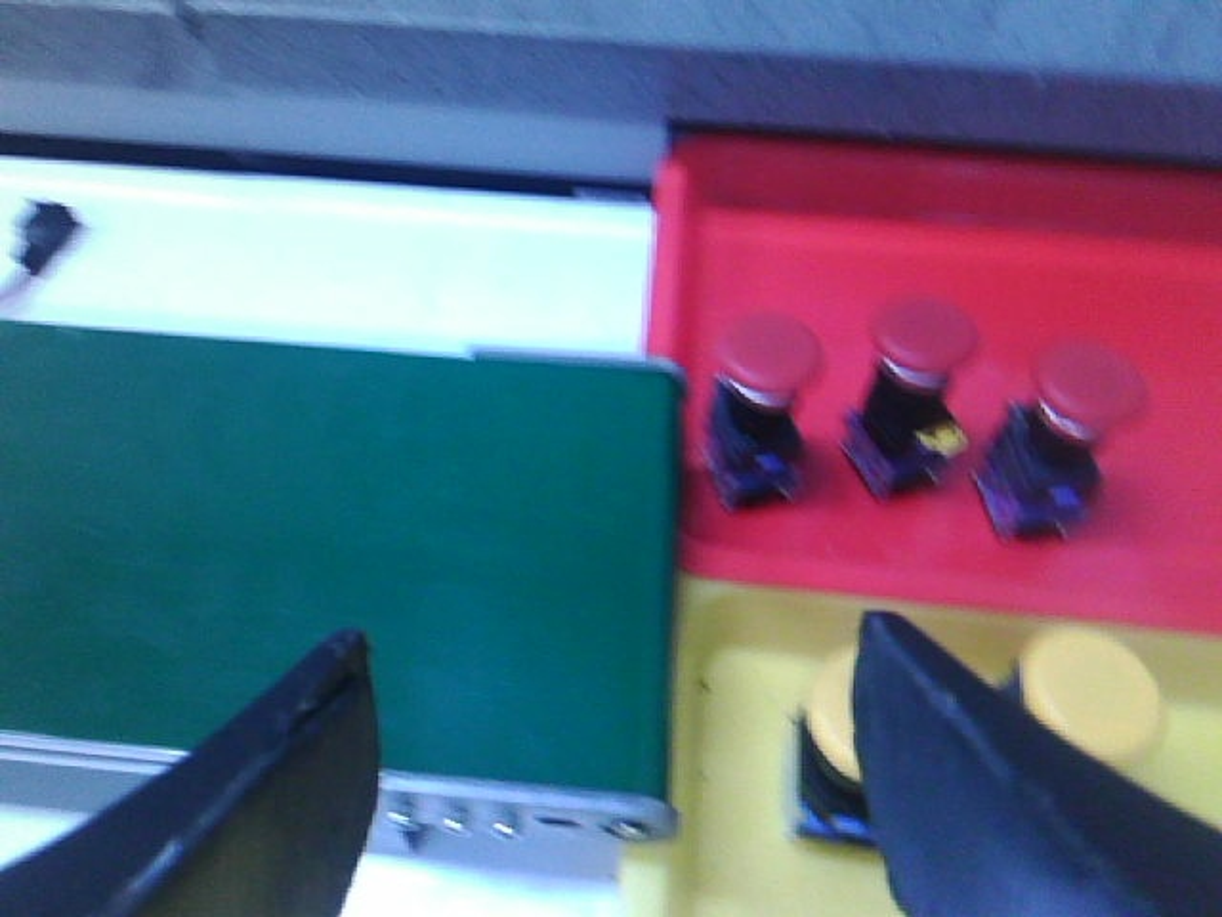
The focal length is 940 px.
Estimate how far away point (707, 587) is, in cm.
33.2
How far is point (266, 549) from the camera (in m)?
0.293
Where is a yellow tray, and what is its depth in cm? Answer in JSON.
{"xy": [753, 644], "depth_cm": 34.7}
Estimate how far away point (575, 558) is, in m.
0.294
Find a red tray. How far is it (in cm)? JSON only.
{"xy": [821, 234], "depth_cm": 48.8}
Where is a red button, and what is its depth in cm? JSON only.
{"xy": [927, 335], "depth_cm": 33.8}
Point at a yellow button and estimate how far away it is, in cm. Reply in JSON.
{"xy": [1089, 688], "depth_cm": 26.3}
